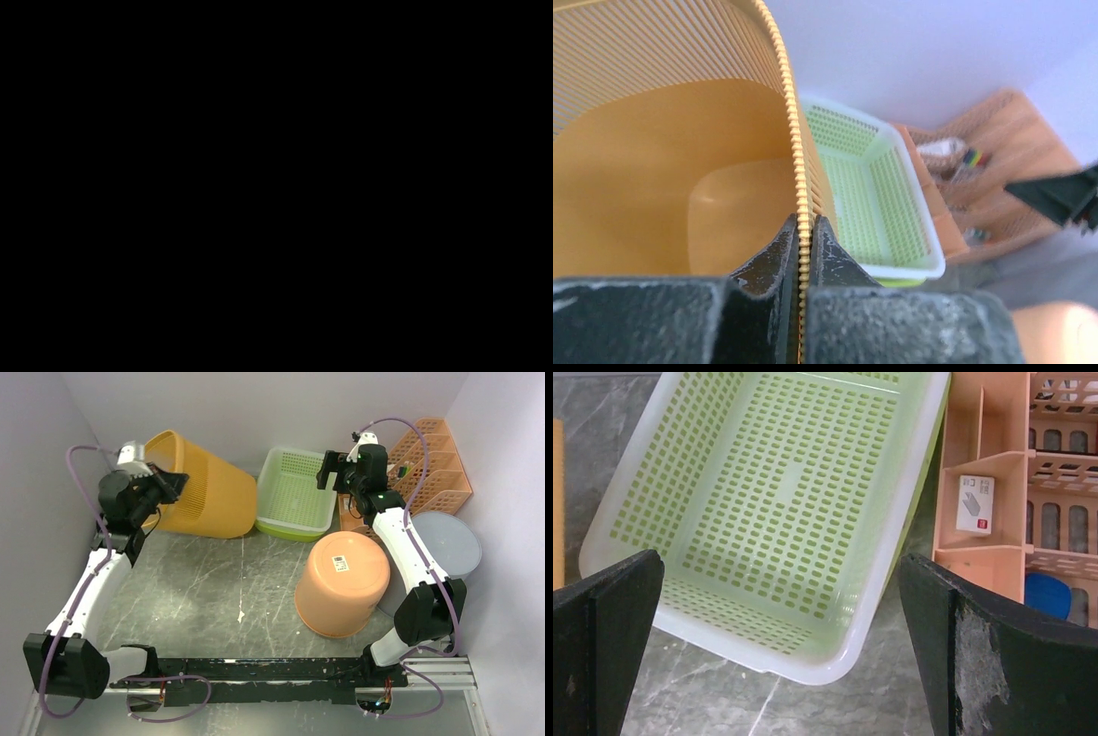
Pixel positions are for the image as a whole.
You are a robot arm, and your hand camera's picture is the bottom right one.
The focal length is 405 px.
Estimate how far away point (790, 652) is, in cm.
31.9
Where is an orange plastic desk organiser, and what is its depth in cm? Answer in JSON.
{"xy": [1044, 429], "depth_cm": 41.5}
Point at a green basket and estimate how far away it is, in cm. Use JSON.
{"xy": [802, 429], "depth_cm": 46.7}
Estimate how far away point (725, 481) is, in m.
0.47
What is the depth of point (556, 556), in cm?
37.1
